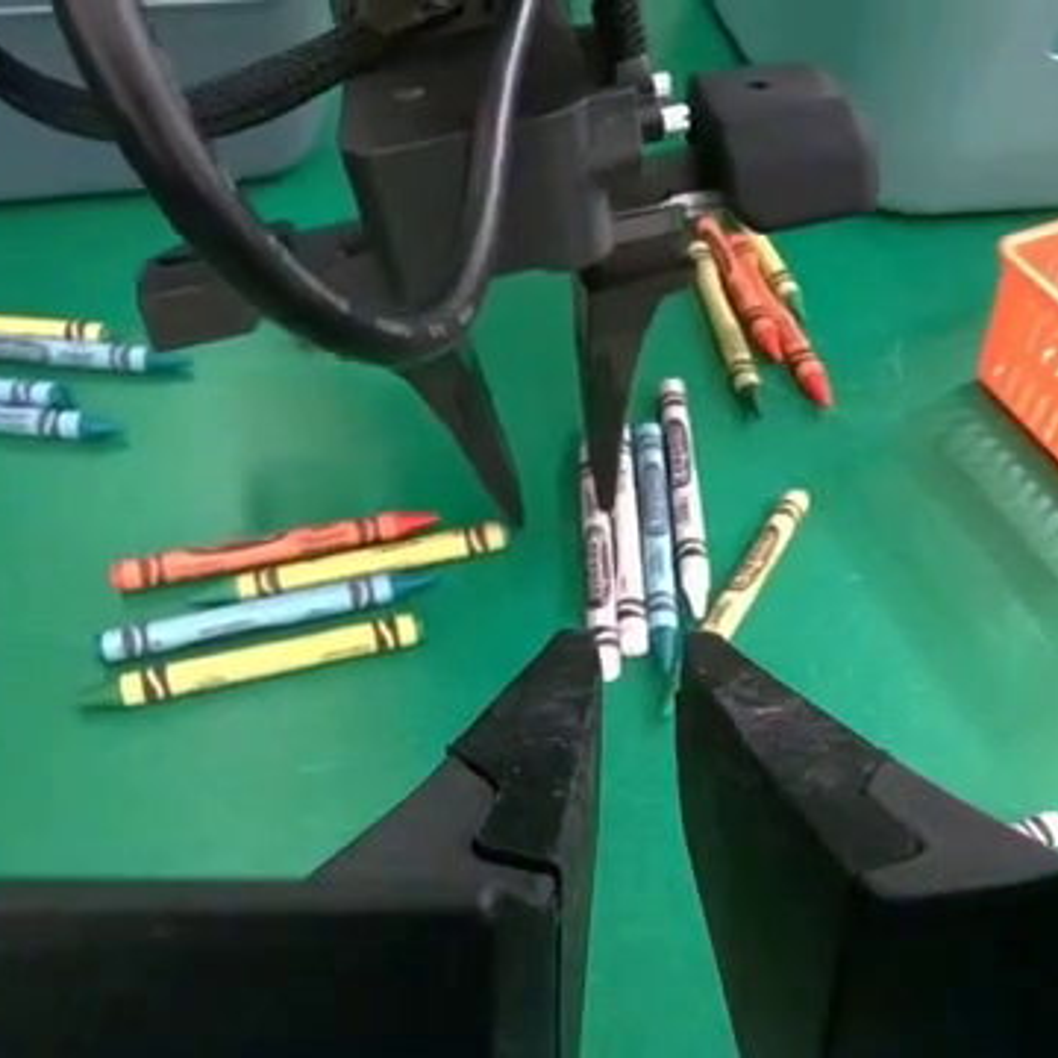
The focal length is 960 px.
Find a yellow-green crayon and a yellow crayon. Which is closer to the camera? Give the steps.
Yellow-green crayon: pixel (168, 680), depth ≈ 25.0 cm
Yellow crayon: pixel (736, 598), depth ≈ 28.0 cm
Compare the depths: 25.0 < 28.0
Answer: yellow-green crayon
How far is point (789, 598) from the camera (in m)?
0.291
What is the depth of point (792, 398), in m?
0.342
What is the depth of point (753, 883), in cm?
7.9
